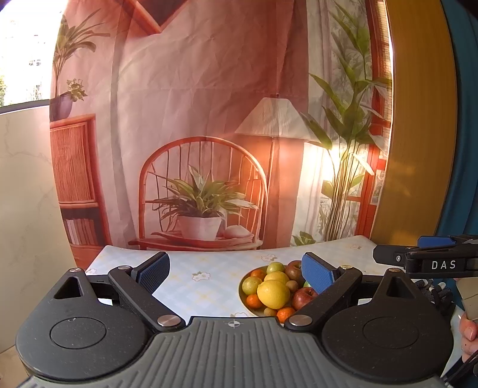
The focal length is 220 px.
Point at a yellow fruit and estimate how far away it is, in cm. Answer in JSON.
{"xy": [272, 292], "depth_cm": 38.0}
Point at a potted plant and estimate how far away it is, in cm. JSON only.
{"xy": [201, 203], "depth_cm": 68.9}
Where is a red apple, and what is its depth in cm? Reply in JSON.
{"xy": [306, 294], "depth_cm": 38.3}
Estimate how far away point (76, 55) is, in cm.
45.3
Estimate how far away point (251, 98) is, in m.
0.593
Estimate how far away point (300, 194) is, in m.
0.734
